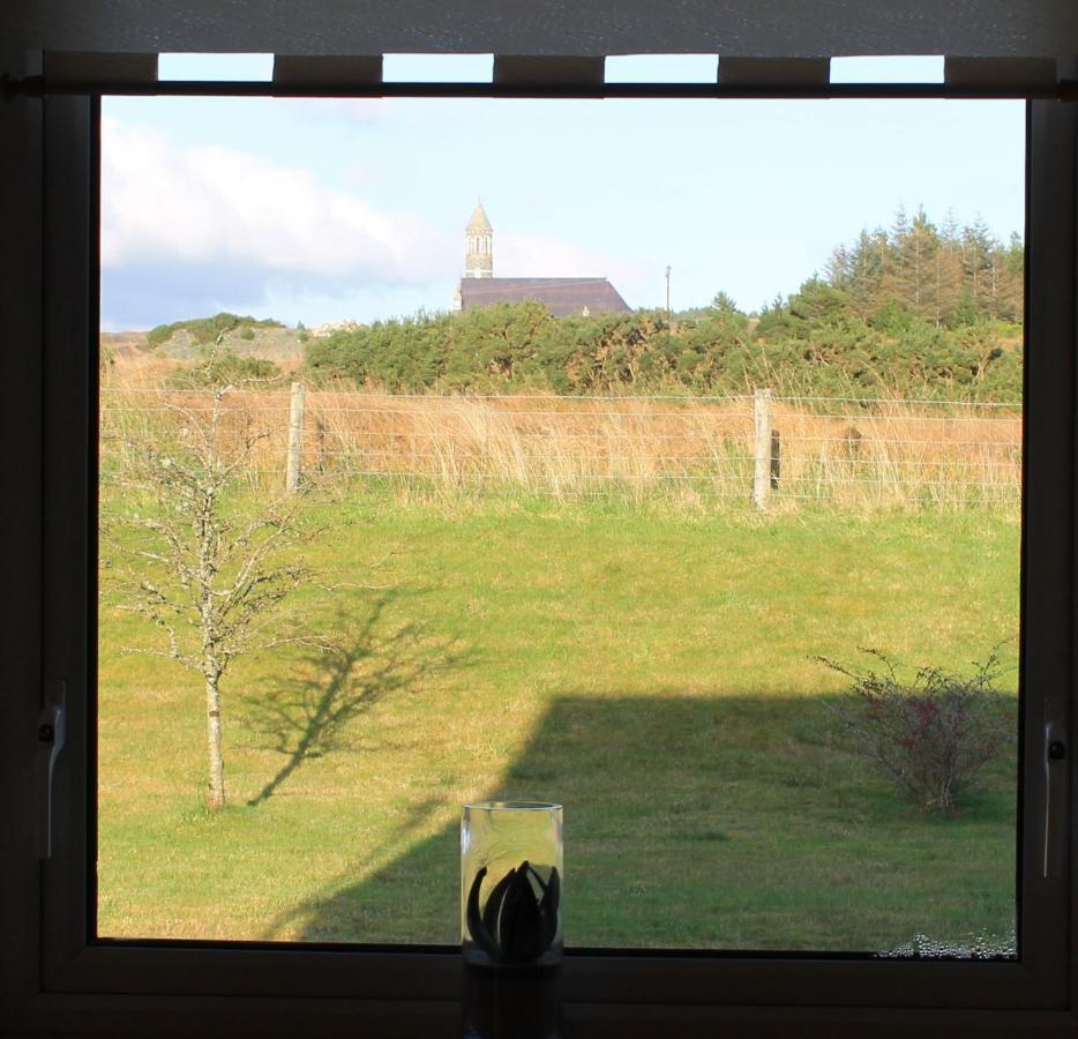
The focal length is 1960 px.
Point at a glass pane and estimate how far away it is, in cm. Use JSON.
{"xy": [561, 514], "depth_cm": 190.4}
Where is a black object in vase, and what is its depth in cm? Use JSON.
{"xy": [515, 916], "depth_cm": 158.1}
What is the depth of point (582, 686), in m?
1.888
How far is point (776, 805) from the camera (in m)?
1.837
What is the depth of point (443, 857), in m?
1.819
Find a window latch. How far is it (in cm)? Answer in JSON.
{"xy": [49, 762], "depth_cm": 162.6}
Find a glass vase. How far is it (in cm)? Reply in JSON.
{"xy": [511, 884], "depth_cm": 159.3}
